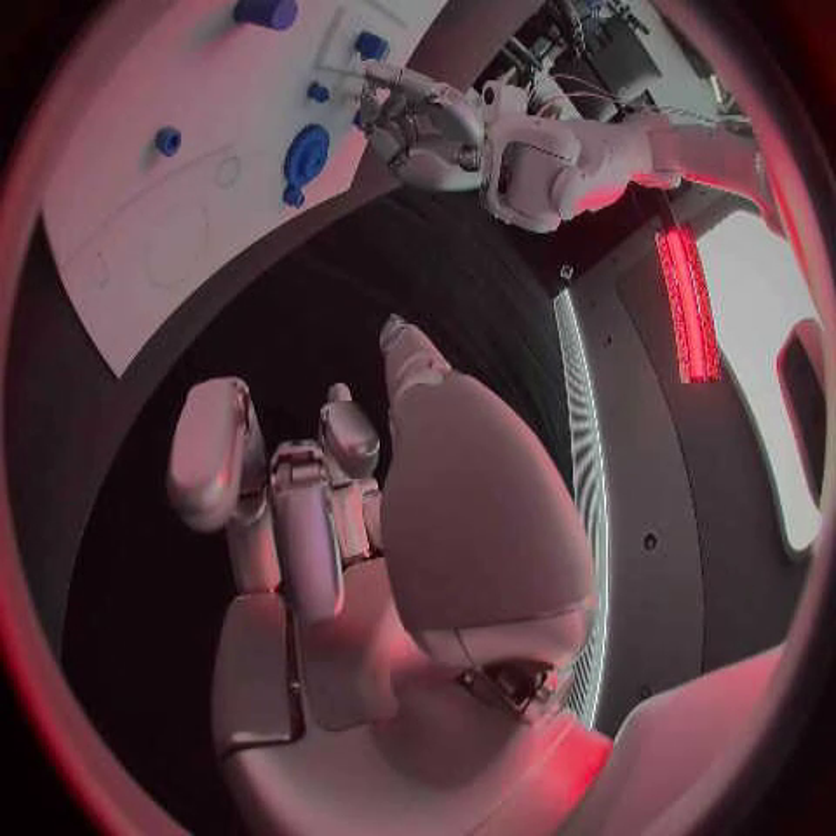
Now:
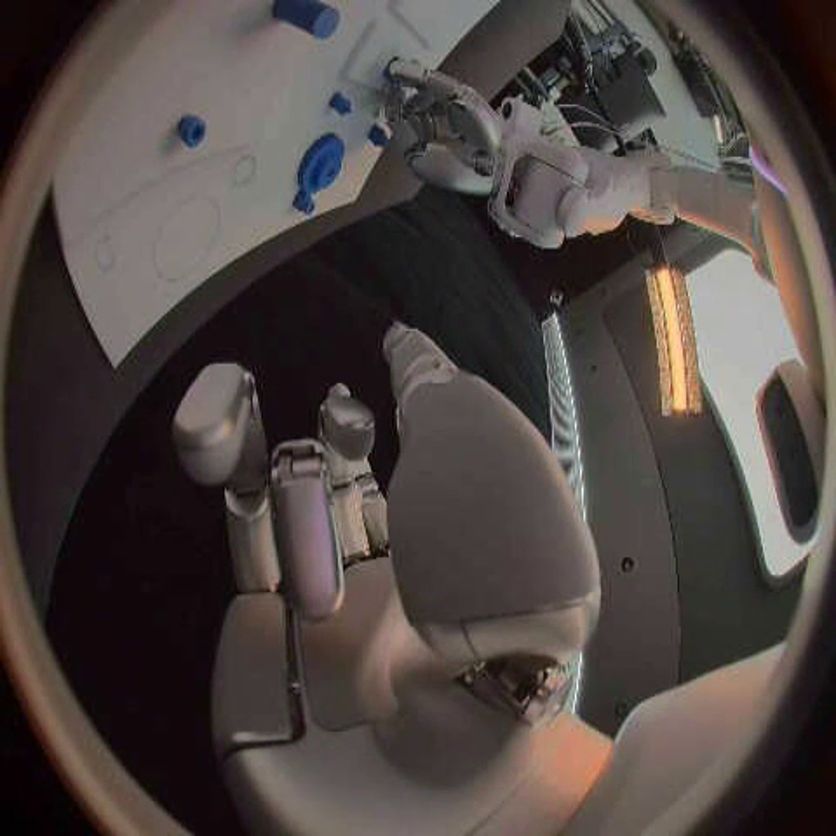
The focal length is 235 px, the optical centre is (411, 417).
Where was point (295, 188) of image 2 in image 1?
[283, 183]
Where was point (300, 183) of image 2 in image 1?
[287, 177]
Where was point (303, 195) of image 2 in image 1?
[292, 189]
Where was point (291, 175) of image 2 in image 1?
[277, 169]
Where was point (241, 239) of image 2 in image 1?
[233, 239]
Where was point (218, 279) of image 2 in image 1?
[215, 281]
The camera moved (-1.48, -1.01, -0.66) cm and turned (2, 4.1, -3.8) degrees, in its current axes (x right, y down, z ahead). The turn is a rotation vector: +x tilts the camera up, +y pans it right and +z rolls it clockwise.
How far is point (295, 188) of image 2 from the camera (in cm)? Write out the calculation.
Match in image 1: (283, 183)
Lens distortion: too large to triangulate
Depth ≈ 19.3 cm
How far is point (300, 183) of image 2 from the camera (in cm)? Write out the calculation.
Match in image 1: (287, 177)
Lens distortion: too large to triangulate
Depth ≈ 18.7 cm
